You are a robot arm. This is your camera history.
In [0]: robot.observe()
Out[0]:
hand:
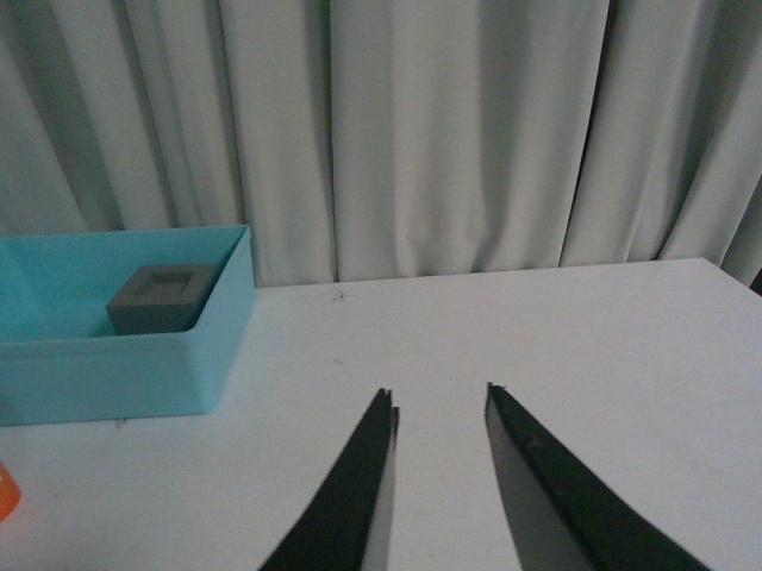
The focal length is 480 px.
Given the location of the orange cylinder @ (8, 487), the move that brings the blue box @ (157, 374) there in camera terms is 9.1 cm left, 7.9 cm down and 5.6 cm back.
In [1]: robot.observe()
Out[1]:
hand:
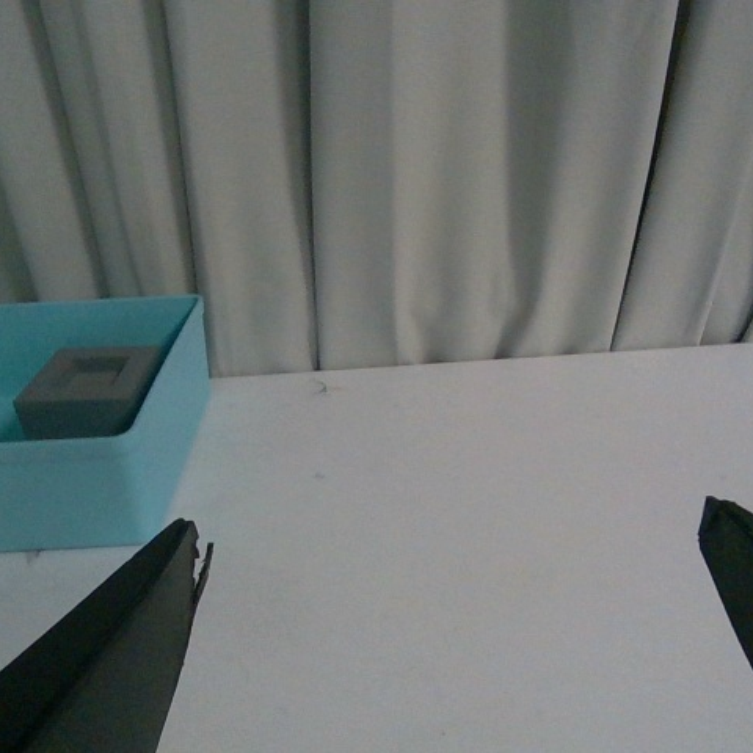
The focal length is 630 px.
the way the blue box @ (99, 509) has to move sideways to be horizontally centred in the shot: right.
